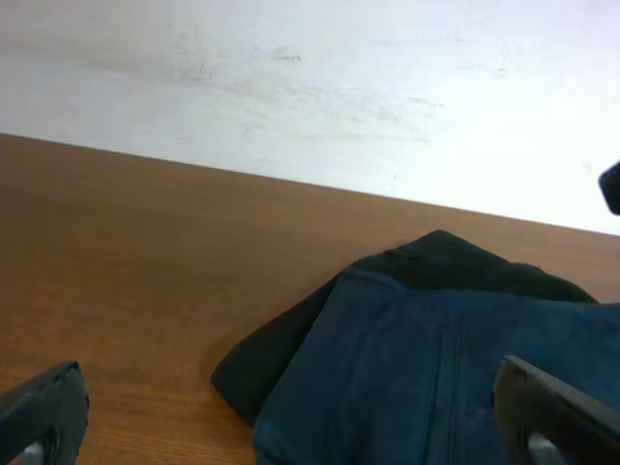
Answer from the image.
When pixel x=29, y=128 and pixel x=432, y=435 are compared by camera distance, the farther is pixel x=29, y=128.
Between pixel x=48, y=342 and pixel x=190, y=84, the one that lies farther from the camera is pixel x=190, y=84.
Pixel x=260, y=106 sits 58.5 cm from the camera.
Pixel x=535, y=136 sits 59.5 cm from the camera.
The 3D distance between pixel x=535, y=136 and pixel x=499, y=65 comes to 11.7 cm.
